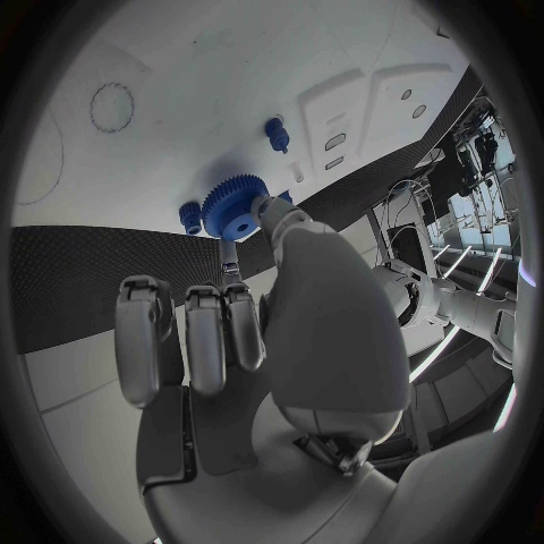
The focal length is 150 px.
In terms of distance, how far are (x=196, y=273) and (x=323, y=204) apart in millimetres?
353

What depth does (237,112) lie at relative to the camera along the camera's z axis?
0.260 ft

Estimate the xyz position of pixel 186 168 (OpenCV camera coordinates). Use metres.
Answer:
(-0.064, -0.065, 0.101)

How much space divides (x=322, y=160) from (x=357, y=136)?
0.05 metres

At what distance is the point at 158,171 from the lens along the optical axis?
8.8 centimetres

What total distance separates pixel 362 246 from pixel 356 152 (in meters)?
1.31

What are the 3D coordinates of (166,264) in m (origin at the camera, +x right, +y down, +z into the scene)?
(-0.183, -0.010, 0.242)

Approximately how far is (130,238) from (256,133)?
16.2 cm

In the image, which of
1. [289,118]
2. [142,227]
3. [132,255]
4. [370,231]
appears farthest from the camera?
[370,231]

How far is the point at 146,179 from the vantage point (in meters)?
0.09

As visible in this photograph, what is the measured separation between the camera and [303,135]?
0.385 ft

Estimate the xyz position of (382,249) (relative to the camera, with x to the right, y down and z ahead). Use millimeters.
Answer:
(655, -100, 729)

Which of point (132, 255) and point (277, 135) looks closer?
point (277, 135)

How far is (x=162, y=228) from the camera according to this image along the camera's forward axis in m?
0.15

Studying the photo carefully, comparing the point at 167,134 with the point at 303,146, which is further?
the point at 303,146

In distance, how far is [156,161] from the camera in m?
0.08

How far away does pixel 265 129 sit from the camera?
0.10 meters

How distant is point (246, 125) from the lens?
91 mm

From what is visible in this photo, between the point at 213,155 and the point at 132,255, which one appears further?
the point at 132,255

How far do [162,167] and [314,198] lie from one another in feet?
0.89

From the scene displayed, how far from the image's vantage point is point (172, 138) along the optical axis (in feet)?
0.24

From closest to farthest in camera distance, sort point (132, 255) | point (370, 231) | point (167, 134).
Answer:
point (167, 134)
point (132, 255)
point (370, 231)

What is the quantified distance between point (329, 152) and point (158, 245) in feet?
0.77
